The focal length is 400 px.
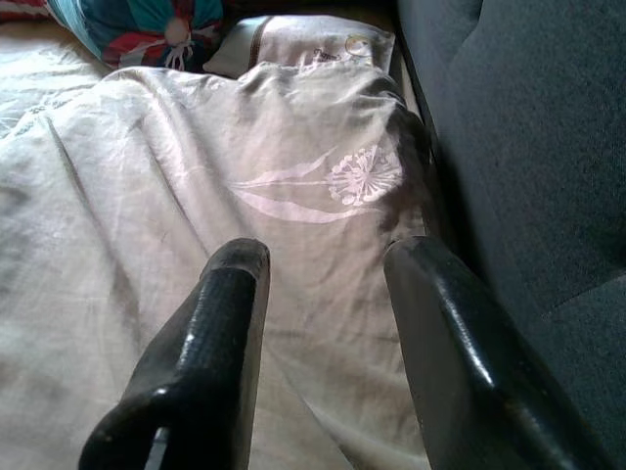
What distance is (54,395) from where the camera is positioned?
7.87 inches

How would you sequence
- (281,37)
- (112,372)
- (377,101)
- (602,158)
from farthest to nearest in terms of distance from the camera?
(281,37) → (377,101) → (112,372) → (602,158)

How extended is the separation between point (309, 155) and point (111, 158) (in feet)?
0.556

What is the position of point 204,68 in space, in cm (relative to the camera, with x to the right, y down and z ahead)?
(-17.3, -26.8, 62.4)

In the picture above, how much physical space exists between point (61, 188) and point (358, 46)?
17.88 inches

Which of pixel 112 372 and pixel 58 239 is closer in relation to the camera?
pixel 112 372

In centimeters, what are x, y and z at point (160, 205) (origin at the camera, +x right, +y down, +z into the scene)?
(-10.9, -2.1, 28.0)

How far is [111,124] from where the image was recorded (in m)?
0.367

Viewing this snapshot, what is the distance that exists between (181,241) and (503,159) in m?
0.217

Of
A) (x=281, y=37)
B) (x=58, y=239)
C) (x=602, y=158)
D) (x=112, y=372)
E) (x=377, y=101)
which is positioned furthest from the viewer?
(x=281, y=37)

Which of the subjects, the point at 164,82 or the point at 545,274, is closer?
the point at 545,274

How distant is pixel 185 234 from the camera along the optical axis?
26.5 centimetres

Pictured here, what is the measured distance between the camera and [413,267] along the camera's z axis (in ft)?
0.268

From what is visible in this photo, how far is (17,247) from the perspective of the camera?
0.283 m

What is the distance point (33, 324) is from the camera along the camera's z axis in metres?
0.232

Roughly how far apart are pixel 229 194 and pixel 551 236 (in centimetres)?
21.6

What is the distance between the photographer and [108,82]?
42.0 cm

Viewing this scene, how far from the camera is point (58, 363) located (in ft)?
0.692

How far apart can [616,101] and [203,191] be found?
0.246 meters

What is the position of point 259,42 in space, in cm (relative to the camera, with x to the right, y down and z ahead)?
(-8.2, -29.6, 59.9)

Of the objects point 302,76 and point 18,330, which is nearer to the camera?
point 18,330

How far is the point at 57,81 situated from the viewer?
631 mm

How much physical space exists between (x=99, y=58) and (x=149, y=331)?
0.605 metres
